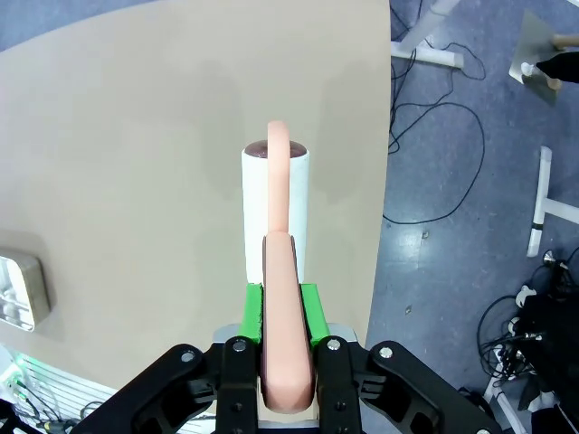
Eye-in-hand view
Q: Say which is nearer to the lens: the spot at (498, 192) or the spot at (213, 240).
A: The spot at (213, 240)
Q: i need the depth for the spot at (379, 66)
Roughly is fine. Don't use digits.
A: Thirty-four centimetres
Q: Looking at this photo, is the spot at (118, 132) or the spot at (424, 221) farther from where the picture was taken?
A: The spot at (424, 221)
